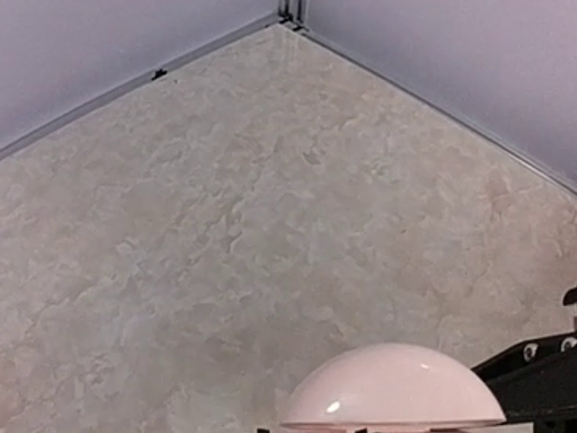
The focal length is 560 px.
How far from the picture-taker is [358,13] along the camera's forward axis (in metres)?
0.761

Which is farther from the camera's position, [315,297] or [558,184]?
[558,184]

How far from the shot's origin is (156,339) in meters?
0.442

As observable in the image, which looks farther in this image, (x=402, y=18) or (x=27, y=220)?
(x=402, y=18)

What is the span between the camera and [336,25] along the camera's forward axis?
2.649 ft

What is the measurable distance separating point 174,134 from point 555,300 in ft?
1.431

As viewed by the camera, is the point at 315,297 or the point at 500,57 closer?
the point at 315,297

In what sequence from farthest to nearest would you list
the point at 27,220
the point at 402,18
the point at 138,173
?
the point at 402,18, the point at 138,173, the point at 27,220

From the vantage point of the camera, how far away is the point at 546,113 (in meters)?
0.624

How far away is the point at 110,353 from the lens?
0.429m

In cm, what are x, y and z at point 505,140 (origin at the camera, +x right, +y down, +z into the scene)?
(28.7, -9.8, 69.0)

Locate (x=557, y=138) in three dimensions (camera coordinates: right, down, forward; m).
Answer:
(0.336, -0.094, 0.632)

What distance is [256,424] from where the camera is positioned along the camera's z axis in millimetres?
398

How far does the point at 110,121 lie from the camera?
2.035ft

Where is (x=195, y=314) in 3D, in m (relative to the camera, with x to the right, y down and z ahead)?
(-0.079, 0.083, 0.459)

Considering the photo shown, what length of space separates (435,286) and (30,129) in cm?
49.5

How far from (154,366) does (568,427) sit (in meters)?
0.343

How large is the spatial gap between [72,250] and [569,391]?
46.6 cm

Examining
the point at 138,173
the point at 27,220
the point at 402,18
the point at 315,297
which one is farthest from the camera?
the point at 402,18

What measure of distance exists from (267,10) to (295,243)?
0.456 metres

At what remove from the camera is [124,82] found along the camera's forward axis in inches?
27.09

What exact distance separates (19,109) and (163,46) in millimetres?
214

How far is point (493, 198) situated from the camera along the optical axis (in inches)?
22.27
